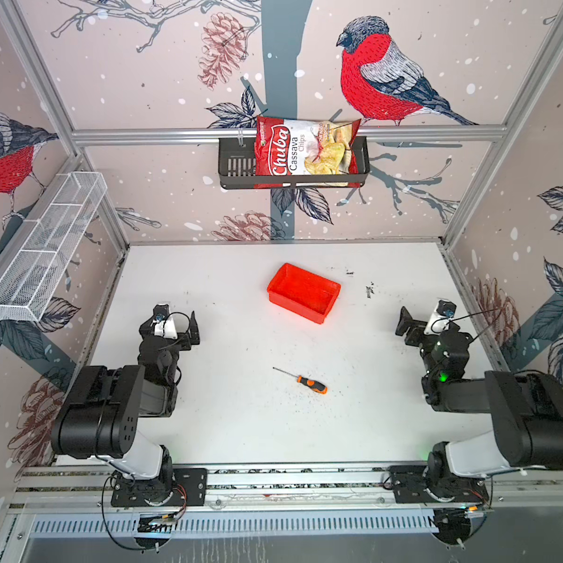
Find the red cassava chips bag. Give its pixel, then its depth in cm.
(285, 146), 89.0 cm
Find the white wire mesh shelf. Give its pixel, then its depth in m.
(56, 232), 0.827 m
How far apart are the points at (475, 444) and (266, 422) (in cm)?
45.9
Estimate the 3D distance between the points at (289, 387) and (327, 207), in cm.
61.8
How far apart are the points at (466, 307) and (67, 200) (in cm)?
120.4
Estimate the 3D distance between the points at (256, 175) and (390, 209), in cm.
52.3
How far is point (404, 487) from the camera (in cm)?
74.1
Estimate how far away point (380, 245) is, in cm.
126.3
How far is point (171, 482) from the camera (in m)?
0.686
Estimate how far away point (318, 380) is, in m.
0.904
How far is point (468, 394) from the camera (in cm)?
60.7
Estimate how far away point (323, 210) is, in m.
1.193
